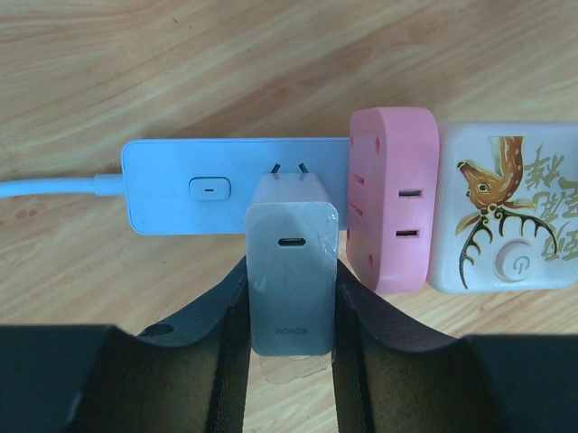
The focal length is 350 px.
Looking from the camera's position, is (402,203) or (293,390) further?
(293,390)

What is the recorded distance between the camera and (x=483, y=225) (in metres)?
0.112

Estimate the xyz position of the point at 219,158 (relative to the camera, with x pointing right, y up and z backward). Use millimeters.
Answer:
(-34, 27, -157)

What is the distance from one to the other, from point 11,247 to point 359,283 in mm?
175

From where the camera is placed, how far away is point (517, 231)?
0.113 metres

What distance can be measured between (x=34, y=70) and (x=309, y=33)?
0.427ft

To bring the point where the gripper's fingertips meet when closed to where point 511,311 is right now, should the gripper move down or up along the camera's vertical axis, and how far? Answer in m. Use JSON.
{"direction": "down", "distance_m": 0.047}

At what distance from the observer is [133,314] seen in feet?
0.647

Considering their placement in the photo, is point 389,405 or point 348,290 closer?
point 389,405

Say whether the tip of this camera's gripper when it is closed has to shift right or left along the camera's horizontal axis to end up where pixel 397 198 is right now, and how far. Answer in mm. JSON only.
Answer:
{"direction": "right", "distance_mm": 34}

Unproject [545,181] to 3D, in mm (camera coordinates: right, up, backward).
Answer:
(79, 12, -109)

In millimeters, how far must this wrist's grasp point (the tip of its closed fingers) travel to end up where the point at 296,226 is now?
45

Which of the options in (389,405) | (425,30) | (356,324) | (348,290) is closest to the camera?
(389,405)

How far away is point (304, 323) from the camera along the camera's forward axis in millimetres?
117

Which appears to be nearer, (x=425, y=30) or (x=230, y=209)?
(x=230, y=209)

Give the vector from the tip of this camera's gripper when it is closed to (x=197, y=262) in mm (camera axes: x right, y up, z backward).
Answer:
(-53, -4, -48)

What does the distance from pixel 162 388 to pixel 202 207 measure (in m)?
0.115

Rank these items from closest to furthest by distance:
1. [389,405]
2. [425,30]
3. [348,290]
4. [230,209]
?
[389,405] < [348,290] < [230,209] < [425,30]

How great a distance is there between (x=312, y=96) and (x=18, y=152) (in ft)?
0.480

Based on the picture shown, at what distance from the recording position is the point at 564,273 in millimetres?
117

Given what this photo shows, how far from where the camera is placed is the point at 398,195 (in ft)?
0.368

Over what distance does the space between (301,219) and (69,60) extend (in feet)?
0.456

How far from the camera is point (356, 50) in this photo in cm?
18.6

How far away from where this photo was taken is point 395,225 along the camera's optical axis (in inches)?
4.43

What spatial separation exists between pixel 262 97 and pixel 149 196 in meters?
0.075

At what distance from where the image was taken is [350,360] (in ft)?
0.298

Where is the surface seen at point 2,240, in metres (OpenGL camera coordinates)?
(-0.146, -0.011, -0.174)
